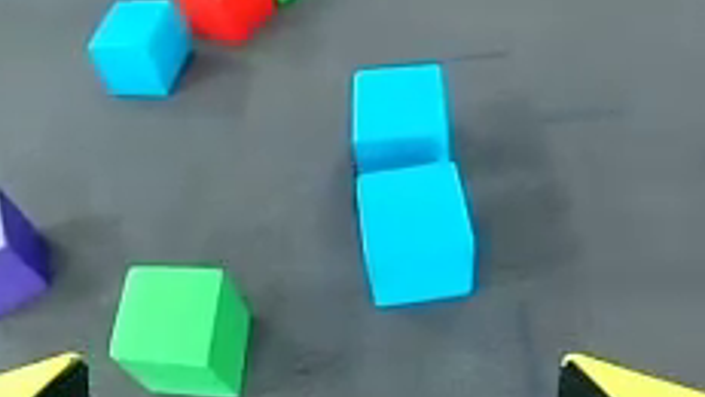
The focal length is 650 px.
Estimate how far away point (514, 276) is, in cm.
19.2
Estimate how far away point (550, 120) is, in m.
0.229
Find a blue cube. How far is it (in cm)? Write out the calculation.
Position in the image: (419, 236)
Opposite edges: (408, 170), (426, 300)
Size in the image = √((426 − 408)² + (300 − 170)²) = 131 px
Real size ≈ 3.8 cm
Distance = focal length × real size / size in the image = 650 × 3.8 / 131 = 18.9 cm
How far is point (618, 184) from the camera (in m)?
0.207
